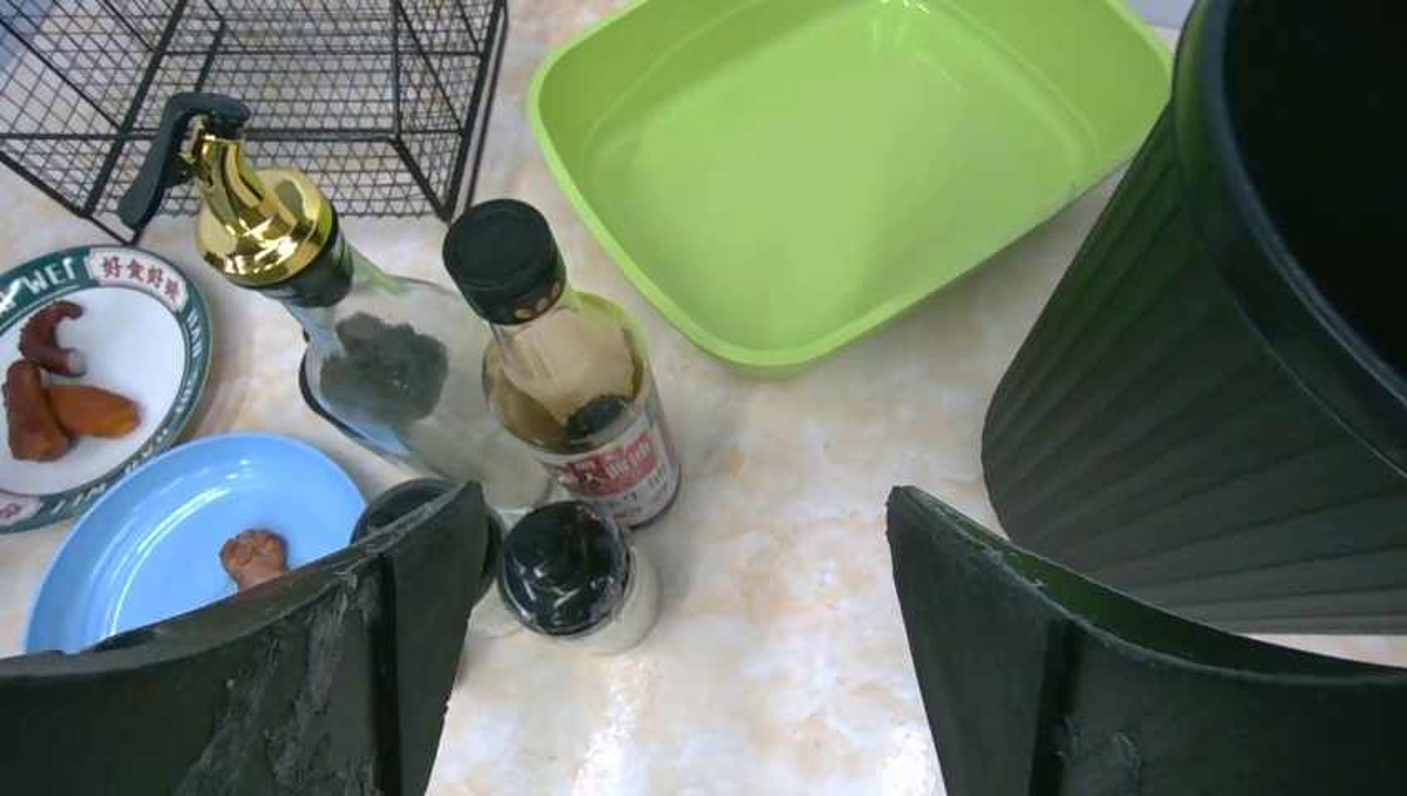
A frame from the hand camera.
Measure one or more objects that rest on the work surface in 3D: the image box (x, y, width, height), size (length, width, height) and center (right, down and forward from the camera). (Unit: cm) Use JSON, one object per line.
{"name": "glass bottle with black cap", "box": [443, 199, 237, 330], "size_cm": [5.9, 4.9, 24.9], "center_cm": [-4.6, 1.4, 31.1]}

